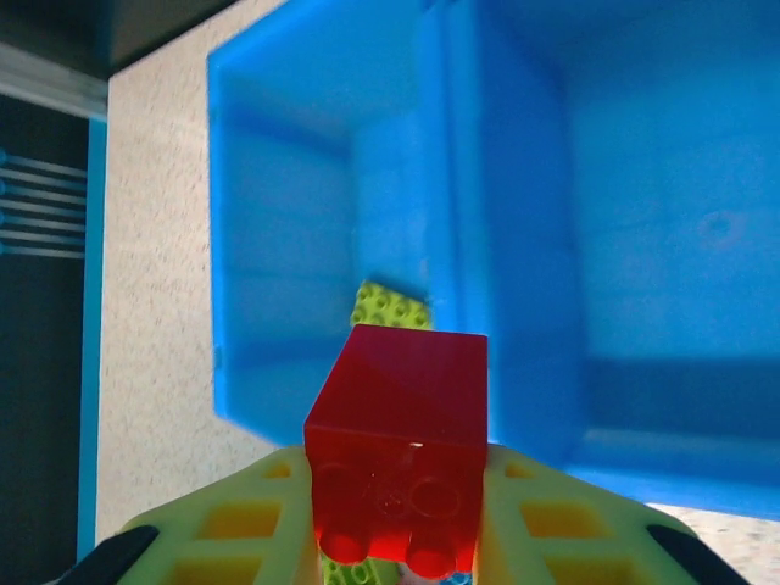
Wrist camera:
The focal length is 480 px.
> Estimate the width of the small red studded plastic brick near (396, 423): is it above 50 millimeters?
no
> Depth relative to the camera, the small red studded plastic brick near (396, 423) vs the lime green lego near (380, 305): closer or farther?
closer
